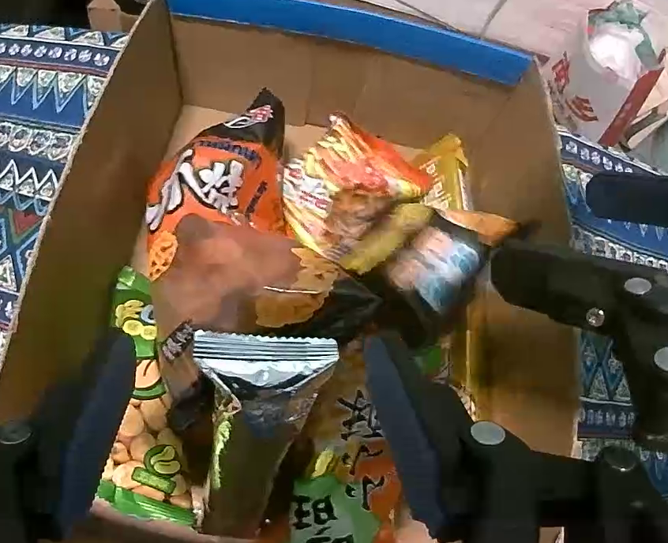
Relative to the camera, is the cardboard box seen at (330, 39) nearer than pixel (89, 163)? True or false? False
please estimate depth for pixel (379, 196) About 26.4 cm
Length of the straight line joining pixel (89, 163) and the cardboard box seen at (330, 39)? About 15.1 cm
